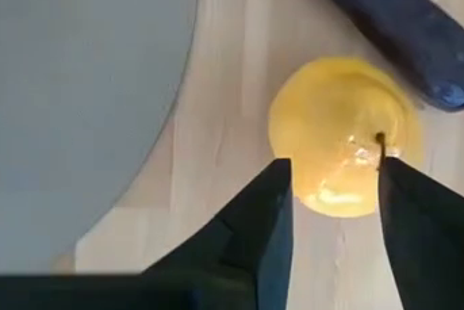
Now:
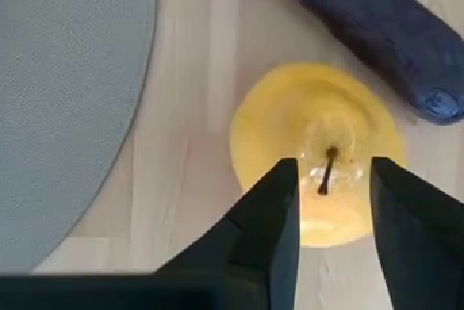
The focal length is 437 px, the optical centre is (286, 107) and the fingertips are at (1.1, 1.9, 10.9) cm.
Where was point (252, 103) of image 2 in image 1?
[290, 91]
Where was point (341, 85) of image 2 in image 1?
[376, 78]
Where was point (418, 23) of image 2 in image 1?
[436, 24]
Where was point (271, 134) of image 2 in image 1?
[315, 121]
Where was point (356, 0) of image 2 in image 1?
[382, 1]
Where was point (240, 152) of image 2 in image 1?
[278, 136]
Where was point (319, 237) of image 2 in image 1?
[340, 209]
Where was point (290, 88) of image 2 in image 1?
[328, 79]
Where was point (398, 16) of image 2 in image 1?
[419, 18]
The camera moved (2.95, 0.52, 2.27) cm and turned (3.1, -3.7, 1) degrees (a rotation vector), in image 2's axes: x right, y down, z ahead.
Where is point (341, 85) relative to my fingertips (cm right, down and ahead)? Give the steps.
Same point in image 1: (376, 78)
Lens distortion: small
With the camera's turn undone = (376, 78) rotated by (-3.1, 3.7, -1) degrees = (405, 100)
Disparity in x = 405 − 341 = 64 px
Pixels from centre = 405 − 286 = 119 px
Depth = (focal length × move right − pixels from centre × move ahead) ÷ disparity = (437 × 2.95 − 119 × 2.27) ÷ 64 = (1289.15 − 270.13) ÷ 64 = 1019.02 ÷ 64 = 15.9 cm
Right of the camera = (x − centre x) × depth ÷ focal length = (341 − 286) × 15.9 ÷ 437 = 2.0 cm
Down from the camera = (y − centre y) × depth ÷ focal length = (85 − 107) × 15.9 ÷ 437 = -0.8 cm
Offset = (right, down, depth) − fingertips = (2.0, -0.8, 15.9) − (1.1, 1.9, 10.9) = (0.9, -2.7, 5.0) cm
Would closing now pinch that exact spot? no
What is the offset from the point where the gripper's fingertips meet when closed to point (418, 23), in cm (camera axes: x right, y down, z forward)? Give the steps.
Same point in image 1: (436, 24)
Lens distortion: small
With the camera's turn undone = (436, 24) rotated by (-3.1, 3.7, -1) degrees = (465, 44)
Disparity in x = 465 − 418 = 47 px
Pixels from centre = 465 − 286 = 179 px
Depth = (focal length × move right − pixels from centre × move ahead) ÷ disparity = (437 × 2.95 − 179 × 2.27) ÷ 47 = (1289.15 − 406.33) ÷ 47 = 882.82 ÷ 47 = 18.8 cm
Right of the camera = (x − centre x) × depth ÷ focal length = (418 − 286) × 18.8 ÷ 437 = 5.7 cm
Down from the camera = (y − centre y) × depth ÷ focal length = (23 − 107) × 18.8 ÷ 437 = -3.6 cm
Offset = (right, down, depth) − fingertips = (5.7, -3.6, 18.8) − (1.1, 1.9, 10.9) = (4.6, -5.5, 7.9) cm
Would closing now pinch that exact spot? no
